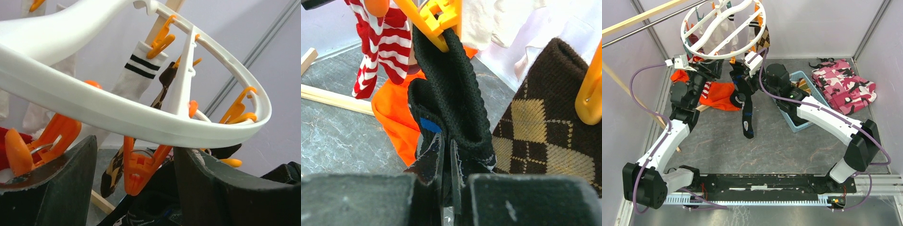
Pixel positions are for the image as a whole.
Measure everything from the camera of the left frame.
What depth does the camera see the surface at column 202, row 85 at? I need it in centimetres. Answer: 86.4 cm
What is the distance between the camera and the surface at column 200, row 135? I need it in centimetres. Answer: 10.9 cm
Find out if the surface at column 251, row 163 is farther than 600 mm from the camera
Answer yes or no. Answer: Yes
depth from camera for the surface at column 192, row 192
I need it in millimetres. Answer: 97 mm
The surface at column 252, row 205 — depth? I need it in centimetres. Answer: 5.0 cm
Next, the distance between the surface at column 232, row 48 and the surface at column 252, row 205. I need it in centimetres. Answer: 85.1 cm
